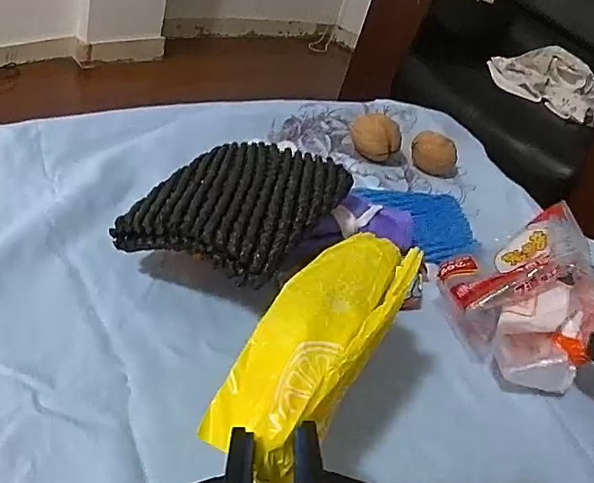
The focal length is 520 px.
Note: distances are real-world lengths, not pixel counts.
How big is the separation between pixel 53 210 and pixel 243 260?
0.379 ft

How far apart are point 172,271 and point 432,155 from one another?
225 millimetres

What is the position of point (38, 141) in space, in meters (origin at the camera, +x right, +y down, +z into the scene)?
(-0.152, -0.064, 0.275)

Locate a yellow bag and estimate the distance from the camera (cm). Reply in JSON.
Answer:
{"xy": [319, 343], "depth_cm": 14.1}

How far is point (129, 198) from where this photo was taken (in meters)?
0.27

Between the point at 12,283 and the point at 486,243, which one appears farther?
the point at 486,243

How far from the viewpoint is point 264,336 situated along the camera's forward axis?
148 millimetres

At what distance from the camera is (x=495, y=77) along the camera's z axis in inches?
48.44

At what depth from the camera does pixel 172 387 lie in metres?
0.19

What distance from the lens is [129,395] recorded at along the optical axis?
0.597 feet

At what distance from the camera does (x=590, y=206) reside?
979 millimetres

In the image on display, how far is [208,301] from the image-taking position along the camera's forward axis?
0.756 ft

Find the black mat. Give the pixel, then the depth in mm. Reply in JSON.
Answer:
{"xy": [238, 209], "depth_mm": 216}

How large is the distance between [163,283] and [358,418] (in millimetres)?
106

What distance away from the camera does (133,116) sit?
0.32 metres

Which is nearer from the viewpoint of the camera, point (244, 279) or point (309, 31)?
point (244, 279)

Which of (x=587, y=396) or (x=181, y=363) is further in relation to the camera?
(x=587, y=396)

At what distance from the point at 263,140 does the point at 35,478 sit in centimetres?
25.9

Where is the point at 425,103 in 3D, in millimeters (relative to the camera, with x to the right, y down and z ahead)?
(316, -346, 1218)
